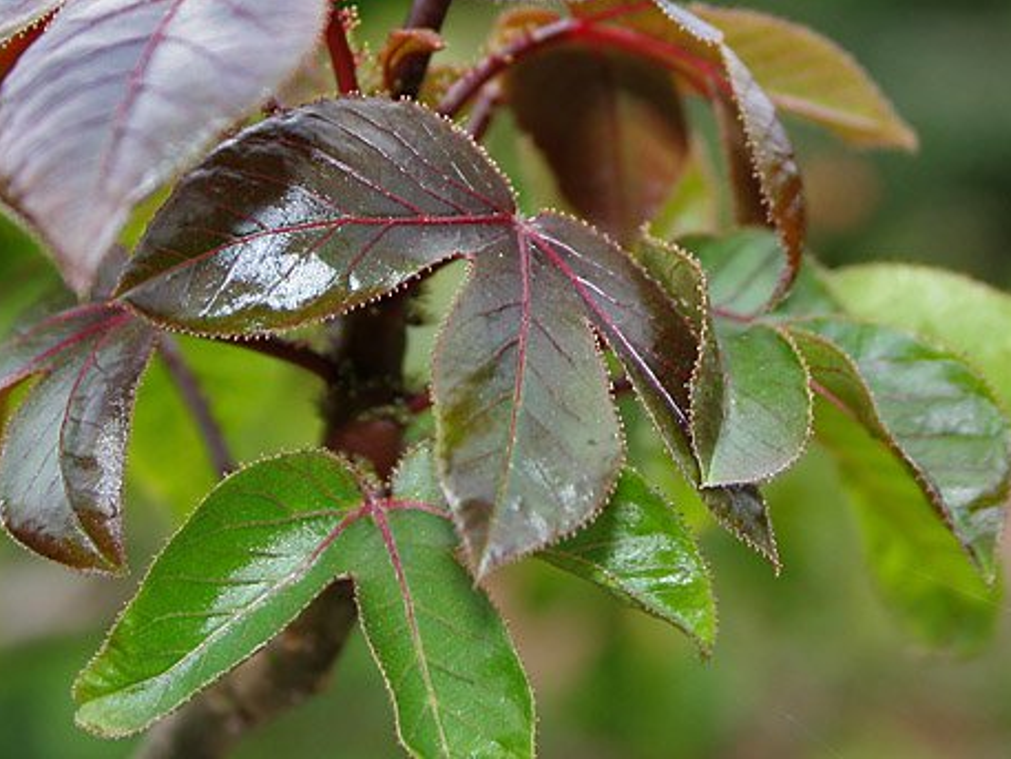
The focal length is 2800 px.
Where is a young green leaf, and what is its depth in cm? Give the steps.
Position in the image: (284, 576)
Endpoints: (142, 585), (505, 633)
Size in pixels = sqrt((505 - 142)**2 + (633 - 585)**2) = 366 px
Real size ~ 2.2 cm
Distance from the camera = focal length * real size / size in pixels = 2800 * 2.2 / 366 = 16.8 cm
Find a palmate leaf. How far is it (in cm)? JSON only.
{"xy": [155, 40], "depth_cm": 14.4}
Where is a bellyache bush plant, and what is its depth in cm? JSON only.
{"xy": [410, 191], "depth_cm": 16.9}
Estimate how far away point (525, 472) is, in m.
0.16
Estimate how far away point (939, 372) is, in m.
0.18
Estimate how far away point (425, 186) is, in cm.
16.9
